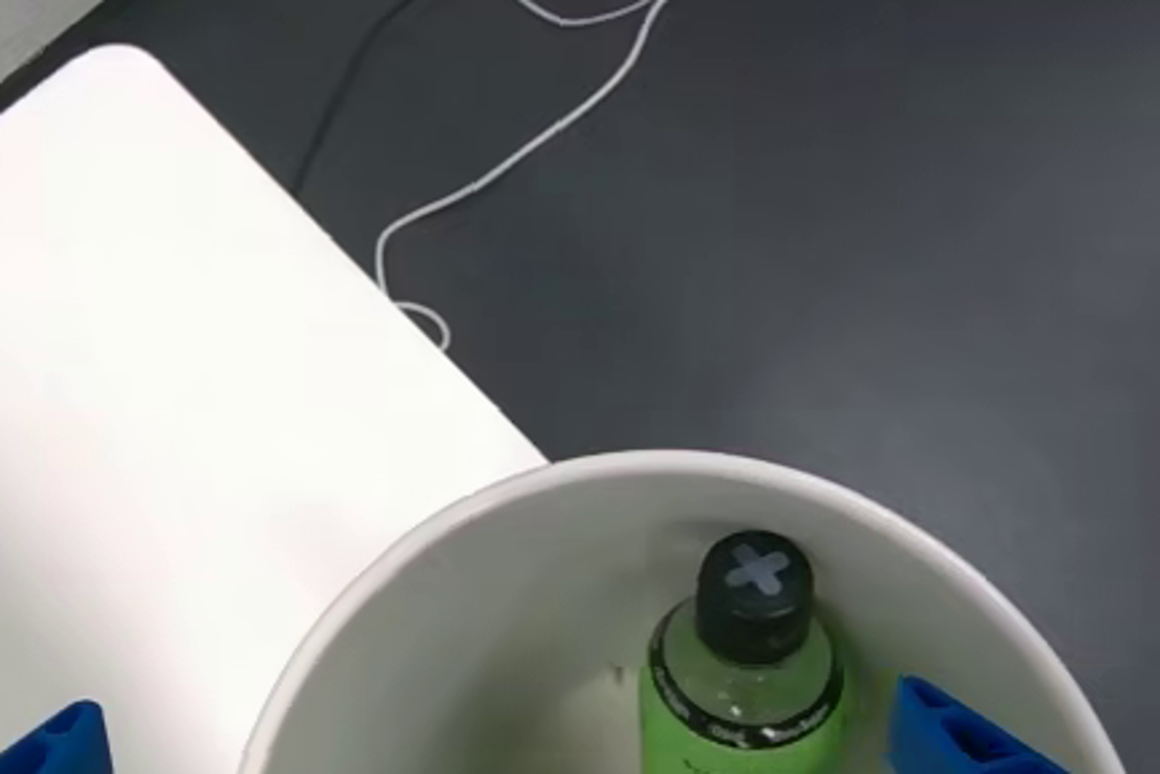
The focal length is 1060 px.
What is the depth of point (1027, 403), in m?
1.210
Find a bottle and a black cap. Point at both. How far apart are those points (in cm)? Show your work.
Bottle: pixel (743, 711), depth ≈ 28.8 cm
Black cap: pixel (751, 598), depth ≈ 26.6 cm
Difference in the image plane ≈ 3.5 cm
Depth difference = 28.8 - 26.6 = 2.2 cm
Straight-line distance = √(difference in the image plane² + depth difference²) = √(3.5² + 2.2²) = 4.1 cm
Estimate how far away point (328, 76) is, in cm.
153.8
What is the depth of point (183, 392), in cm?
56.2
